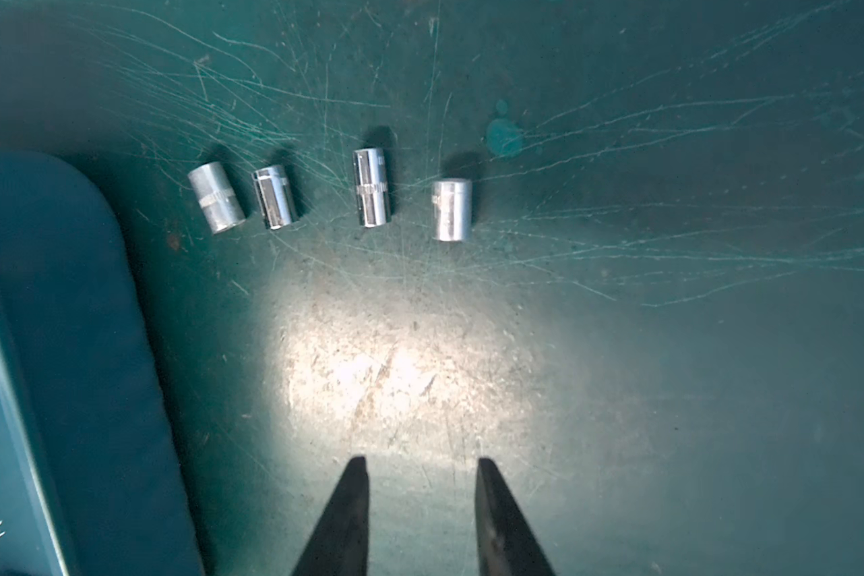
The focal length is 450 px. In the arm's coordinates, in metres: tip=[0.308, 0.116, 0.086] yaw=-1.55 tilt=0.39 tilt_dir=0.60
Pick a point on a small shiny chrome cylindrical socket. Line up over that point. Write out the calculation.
Small shiny chrome cylindrical socket: pixel (216, 194)
Where the gripper would land: (455, 360)
Offset right in the image: about -0.089 m
Offset up in the image: about 0.057 m
Image right, in the arm's axes = (cos(yaw), sin(yaw)) = (cos(-1.55), sin(-1.55)) = (0.021, -1.000)
Image up, in the arm's axes = (-sin(yaw), cos(yaw)) = (1.000, 0.021)
Move = offset right * image right + offset up * image up = -0.089 * (0.021, -1.000) + 0.057 * (1.000, 0.021) = (0.055, 0.090) m
New position = tip + move = (0.308, 0.116) + (0.055, 0.090) = (0.363, 0.206) m
Length of the move = sqrt(0.055^2 + 0.090^2) = 0.105 m
Lined up to begin with (within 0.02 m)? 0.105 >= 0.02, so no
